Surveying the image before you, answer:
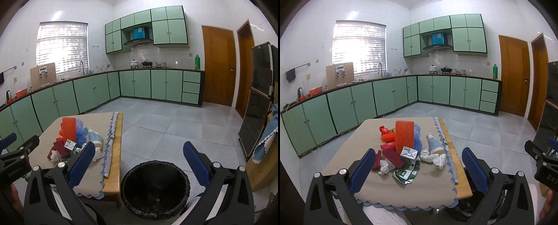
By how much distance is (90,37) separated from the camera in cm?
207.7

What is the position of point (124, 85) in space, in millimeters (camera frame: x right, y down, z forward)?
(-387, -730, 2698)

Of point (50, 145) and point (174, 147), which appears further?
point (174, 147)

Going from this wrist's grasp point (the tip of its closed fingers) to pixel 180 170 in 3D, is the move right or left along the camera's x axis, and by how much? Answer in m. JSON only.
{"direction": "right", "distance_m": 0.219}

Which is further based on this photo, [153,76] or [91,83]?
[153,76]

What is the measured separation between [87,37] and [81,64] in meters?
0.792

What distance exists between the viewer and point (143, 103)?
233.9cm

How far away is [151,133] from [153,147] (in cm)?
25.5

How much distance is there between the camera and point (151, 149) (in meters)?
1.045

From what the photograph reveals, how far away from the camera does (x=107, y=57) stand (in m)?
2.781

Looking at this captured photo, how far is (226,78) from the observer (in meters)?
1.812

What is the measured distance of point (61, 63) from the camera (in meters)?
1.675

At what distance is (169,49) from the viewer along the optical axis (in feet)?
7.339

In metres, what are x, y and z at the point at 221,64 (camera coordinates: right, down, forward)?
(1.916, -1.136, 1.770)

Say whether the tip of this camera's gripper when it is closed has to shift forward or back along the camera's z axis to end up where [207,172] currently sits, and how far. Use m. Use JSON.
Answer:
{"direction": "back", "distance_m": 0.067}

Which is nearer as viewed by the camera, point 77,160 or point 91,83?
point 77,160

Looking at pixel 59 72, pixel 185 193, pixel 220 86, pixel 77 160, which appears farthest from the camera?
pixel 220 86

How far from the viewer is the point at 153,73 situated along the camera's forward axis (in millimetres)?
2204

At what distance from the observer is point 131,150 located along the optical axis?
105.6 cm

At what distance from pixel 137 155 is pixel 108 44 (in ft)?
9.889

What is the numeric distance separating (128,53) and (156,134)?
8.595 ft

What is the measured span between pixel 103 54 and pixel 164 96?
211.1 centimetres

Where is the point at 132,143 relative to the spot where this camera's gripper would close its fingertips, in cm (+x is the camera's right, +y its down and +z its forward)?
(-7.7, 30.5, 101.5)

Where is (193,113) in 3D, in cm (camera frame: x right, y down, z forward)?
(96.1, 0.9, 172.7)

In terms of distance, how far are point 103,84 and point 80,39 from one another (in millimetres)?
1406

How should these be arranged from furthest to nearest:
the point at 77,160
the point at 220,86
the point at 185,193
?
the point at 220,86
the point at 185,193
the point at 77,160

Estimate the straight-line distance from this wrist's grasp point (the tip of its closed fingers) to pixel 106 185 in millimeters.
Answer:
245
